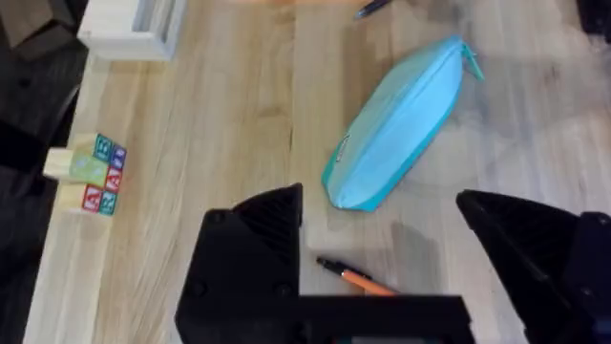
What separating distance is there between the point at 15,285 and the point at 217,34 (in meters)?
1.43

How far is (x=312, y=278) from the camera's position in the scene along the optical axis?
0.40 metres

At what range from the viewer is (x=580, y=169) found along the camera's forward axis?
41.2 centimetres

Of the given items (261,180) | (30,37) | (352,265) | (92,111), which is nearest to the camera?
(352,265)

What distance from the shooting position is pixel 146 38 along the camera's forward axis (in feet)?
1.55

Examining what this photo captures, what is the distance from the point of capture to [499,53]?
47.1 centimetres

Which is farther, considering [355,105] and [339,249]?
[355,105]

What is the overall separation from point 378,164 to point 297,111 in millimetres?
162

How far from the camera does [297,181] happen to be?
0.44 m

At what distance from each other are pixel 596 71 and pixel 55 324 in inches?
29.24

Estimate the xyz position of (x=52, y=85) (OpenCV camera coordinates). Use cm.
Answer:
(-124.0, -44.7, 172.6)

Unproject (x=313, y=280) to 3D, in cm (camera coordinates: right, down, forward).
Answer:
(1.2, 12.1, 40.1)

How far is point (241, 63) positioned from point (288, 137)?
14.0 cm

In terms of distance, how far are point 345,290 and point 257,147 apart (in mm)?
210

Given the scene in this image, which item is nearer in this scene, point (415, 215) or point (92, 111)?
point (415, 215)

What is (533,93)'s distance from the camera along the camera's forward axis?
44.8 cm

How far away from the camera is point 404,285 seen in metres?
0.39

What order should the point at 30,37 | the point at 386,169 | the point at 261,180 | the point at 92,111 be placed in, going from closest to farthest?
the point at 386,169 < the point at 261,180 < the point at 92,111 < the point at 30,37

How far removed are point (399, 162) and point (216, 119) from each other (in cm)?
25.4

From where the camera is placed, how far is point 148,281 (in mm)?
420

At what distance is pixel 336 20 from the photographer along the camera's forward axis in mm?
513

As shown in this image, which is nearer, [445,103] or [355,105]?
[445,103]

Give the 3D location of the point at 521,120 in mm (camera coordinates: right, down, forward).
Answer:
(275, -69, 438)
